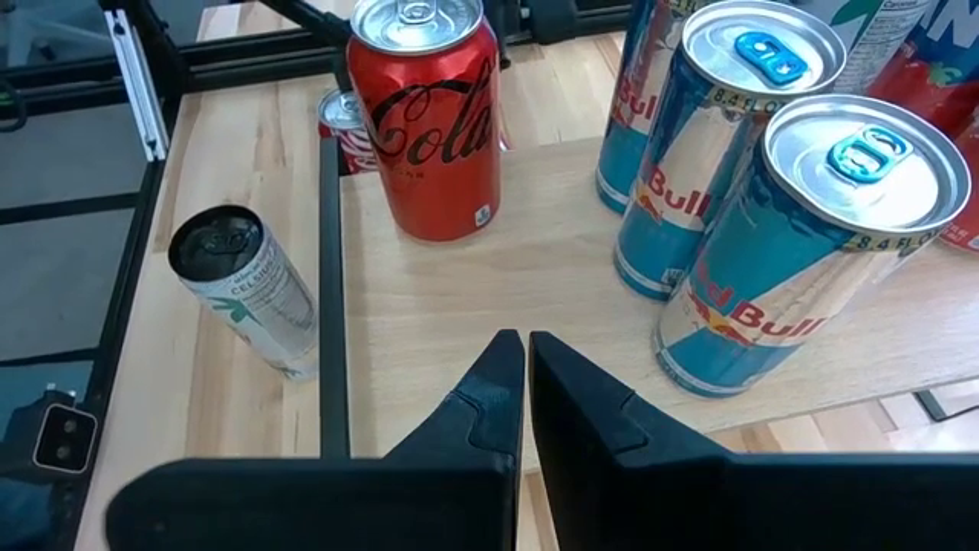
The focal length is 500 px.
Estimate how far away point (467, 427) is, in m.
0.06
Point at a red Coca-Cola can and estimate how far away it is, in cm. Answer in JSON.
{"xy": [422, 61], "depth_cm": 19.1}
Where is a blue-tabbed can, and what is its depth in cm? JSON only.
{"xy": [851, 189], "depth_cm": 13.3}
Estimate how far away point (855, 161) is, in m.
0.14
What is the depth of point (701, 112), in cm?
16.7
